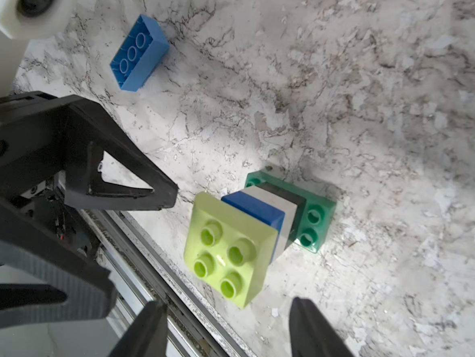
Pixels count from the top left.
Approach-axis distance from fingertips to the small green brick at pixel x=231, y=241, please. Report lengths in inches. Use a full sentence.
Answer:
Measured along the approach axis, the fingertips are short of the small green brick at pixel x=231, y=241 by 1.2 inches.
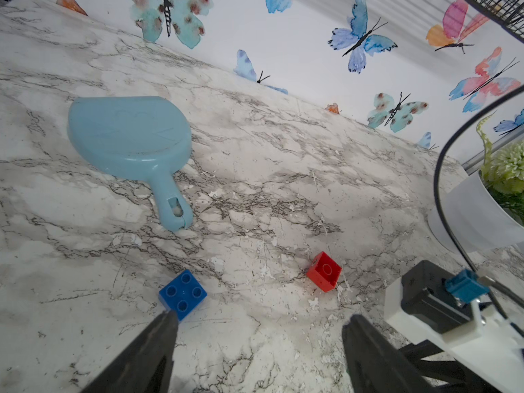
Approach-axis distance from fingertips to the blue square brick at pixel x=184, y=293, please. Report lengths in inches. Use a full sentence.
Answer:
Measured along the approach axis, the fingertips are short of the blue square brick at pixel x=184, y=293 by 3.3 inches.
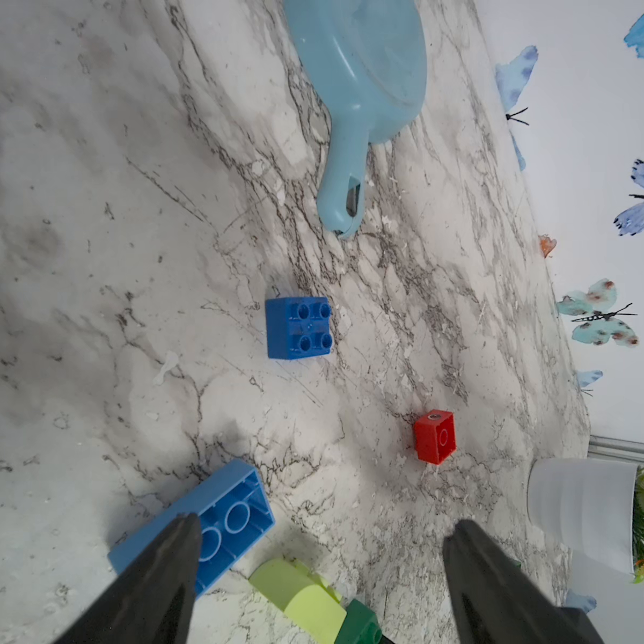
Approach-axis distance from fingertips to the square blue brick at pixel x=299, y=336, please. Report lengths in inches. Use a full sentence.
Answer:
Measured along the approach axis, the fingertips are short of the square blue brick at pixel x=299, y=336 by 4.2 inches.
